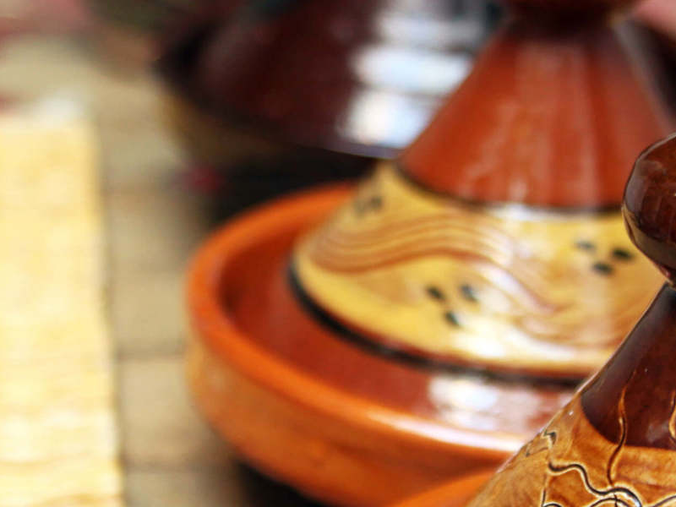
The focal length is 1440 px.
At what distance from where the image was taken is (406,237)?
21.9 inches

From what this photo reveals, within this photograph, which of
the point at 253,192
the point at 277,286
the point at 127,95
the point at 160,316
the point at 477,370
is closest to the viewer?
the point at 477,370

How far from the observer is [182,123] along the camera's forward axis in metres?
0.82

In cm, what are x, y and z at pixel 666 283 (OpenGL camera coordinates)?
(7, -1, -32)

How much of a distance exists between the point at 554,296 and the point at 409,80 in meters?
0.27

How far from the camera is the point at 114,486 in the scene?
1.80 feet

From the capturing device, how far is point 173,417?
658mm

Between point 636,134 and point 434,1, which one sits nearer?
point 636,134

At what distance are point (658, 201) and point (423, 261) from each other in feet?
0.84

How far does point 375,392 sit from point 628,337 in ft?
0.68

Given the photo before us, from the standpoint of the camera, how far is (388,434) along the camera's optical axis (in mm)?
483

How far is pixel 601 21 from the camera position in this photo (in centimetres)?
54

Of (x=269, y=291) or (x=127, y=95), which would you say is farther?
(x=127, y=95)

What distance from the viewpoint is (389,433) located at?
48 centimetres

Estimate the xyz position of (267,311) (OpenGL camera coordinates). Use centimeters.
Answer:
(-3, -2, -61)

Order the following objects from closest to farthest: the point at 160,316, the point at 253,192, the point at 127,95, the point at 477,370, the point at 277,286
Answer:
1. the point at 477,370
2. the point at 277,286
3. the point at 160,316
4. the point at 253,192
5. the point at 127,95

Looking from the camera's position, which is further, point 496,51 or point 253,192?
point 253,192

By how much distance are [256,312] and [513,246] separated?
0.14 m

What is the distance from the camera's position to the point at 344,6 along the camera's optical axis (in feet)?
2.60

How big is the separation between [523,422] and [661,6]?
1.13 metres

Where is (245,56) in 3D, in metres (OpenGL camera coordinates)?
(-0.05, 0.11, -0.81)

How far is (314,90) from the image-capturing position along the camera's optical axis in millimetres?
776

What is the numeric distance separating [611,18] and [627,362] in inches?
9.6
